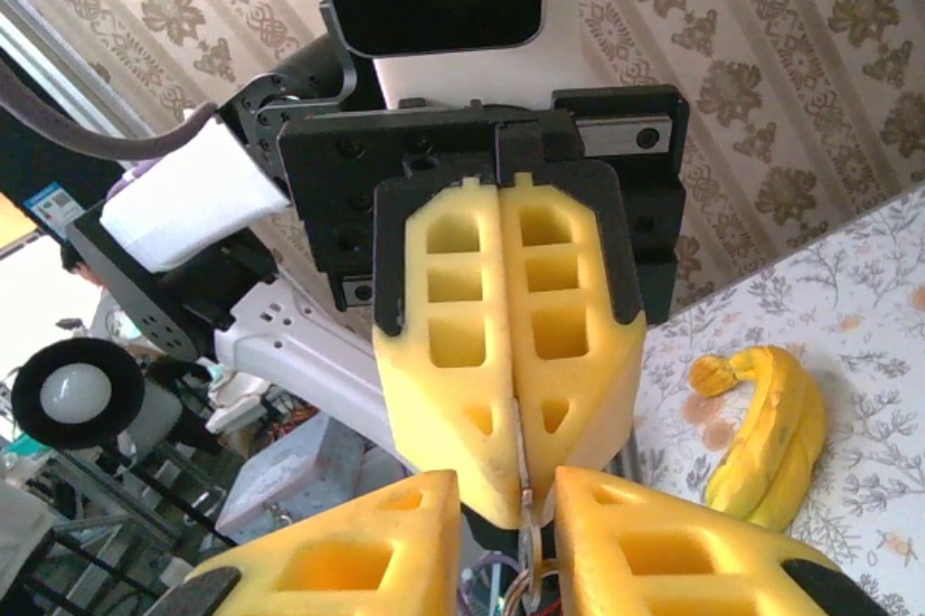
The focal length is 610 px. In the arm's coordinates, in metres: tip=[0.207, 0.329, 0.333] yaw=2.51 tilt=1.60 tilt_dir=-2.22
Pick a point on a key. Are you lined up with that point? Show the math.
Key: pixel (523, 453)
Spot straight below the gripper: (516, 507)
Error right in the picture ≈ 0.003 m
Error up in the picture ≈ 0.010 m
Picture right, in the arm's axes = (cos(yaw), sin(yaw)) = (cos(2.51), sin(2.51)) = (-0.807, 0.590)
Picture up, in the arm's axes = (-sin(yaw), cos(yaw)) = (-0.590, -0.807)
Move = error right · picture right + error up · picture up = 0.003 · (-0.807, 0.590) + 0.010 · (-0.590, -0.807) = (-0.008, -0.006) m
New position = tip + move = (0.207, 0.329) + (-0.008, -0.006) = (0.199, 0.323) m
Length of the move = √((-0.008)² + (-0.006)²) = 0.010 m
Lined up (within 0.02 m)? 0.010 < 0.02, so yes
